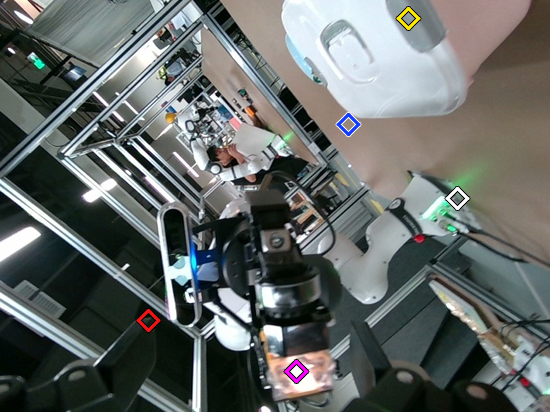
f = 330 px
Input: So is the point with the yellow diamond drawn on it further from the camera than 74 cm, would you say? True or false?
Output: False
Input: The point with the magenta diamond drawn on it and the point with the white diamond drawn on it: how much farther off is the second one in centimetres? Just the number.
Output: 63.4
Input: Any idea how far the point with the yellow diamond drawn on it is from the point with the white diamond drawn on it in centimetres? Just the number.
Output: 69.4
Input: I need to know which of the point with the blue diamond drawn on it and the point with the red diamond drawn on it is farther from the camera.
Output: point with the blue diamond drawn on it
